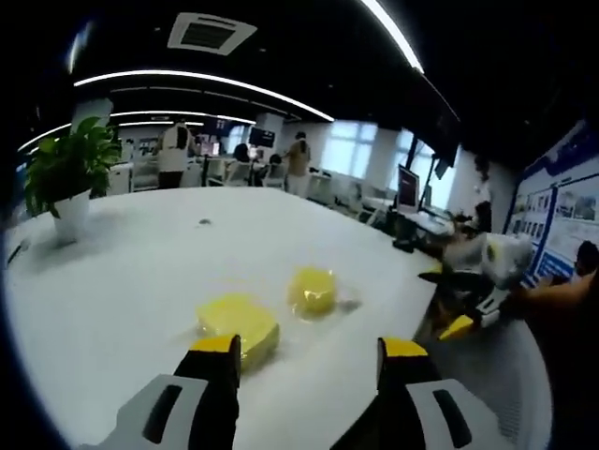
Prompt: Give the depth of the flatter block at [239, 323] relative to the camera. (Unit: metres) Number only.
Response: 0.204

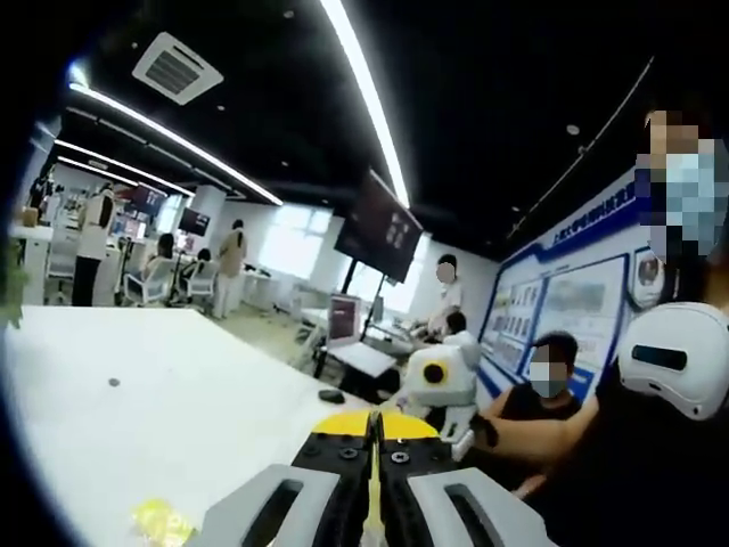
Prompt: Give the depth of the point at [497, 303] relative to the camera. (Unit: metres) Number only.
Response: 3.685

